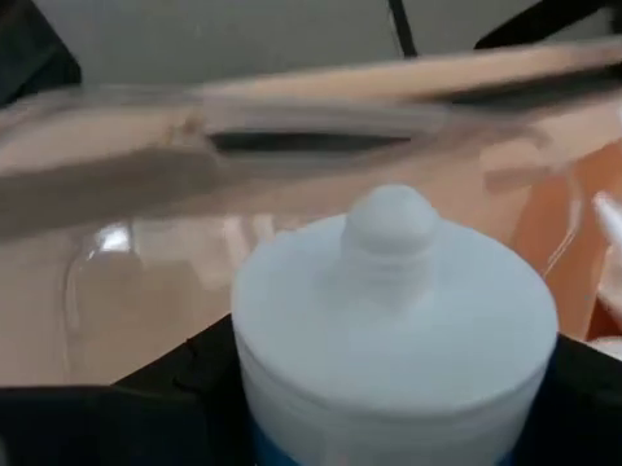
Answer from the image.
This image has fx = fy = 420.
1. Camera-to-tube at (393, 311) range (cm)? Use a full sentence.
The tube at (393, 311) lies at roughly 6.4cm from the camera.
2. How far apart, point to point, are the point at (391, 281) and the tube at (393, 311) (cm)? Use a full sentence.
The distance separating the point at (391, 281) and the tube at (393, 311) is roughly 0.5cm.
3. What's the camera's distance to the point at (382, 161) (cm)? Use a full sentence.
Looking through the camera, the point at (382, 161) is about 24.5cm away.
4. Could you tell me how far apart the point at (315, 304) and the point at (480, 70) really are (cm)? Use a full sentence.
The real-world distance between the point at (315, 304) and the point at (480, 70) is approximately 25.5cm.
